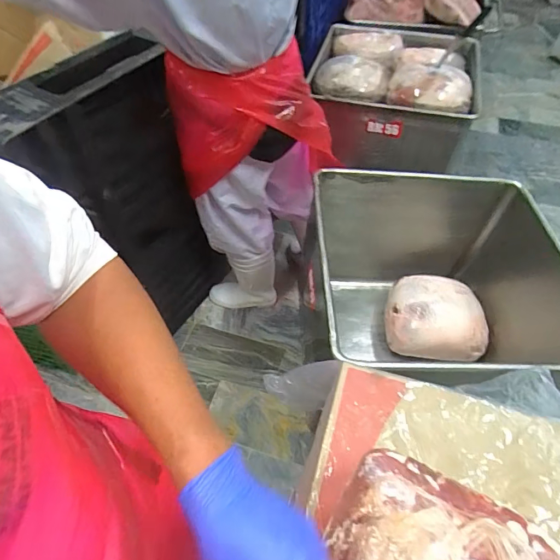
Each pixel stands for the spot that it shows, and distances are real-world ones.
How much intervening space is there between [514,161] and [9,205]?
232.0 cm

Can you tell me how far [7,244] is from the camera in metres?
0.27

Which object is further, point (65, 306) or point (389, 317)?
point (389, 317)

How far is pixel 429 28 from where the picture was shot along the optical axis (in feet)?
5.01

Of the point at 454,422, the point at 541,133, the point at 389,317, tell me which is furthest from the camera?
the point at 541,133

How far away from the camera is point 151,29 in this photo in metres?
0.80

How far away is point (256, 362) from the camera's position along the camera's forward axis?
5.134 feet

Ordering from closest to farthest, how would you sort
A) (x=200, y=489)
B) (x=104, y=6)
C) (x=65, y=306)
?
(x=200, y=489) → (x=65, y=306) → (x=104, y=6)

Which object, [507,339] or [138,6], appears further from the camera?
[507,339]

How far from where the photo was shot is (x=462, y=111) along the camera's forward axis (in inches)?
53.21

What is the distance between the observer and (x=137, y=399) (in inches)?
12.93

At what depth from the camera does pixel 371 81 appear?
1.45 m

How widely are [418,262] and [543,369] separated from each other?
0.72 meters

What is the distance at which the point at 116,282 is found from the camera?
1.169 feet

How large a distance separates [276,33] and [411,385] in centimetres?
75.1

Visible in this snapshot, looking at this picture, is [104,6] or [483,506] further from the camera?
[104,6]

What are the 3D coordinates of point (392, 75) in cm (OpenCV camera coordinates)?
(42.8, -77.8, 154.4)

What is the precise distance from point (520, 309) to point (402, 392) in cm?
95.3

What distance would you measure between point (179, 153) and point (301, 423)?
37.78 inches

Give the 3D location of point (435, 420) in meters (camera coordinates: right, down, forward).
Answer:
(0.254, 0.230, 0.665)

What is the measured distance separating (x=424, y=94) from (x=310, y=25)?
469 mm

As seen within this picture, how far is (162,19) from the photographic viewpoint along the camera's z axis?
788mm

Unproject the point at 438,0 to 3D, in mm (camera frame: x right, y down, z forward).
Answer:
(589, -1036, 1502)
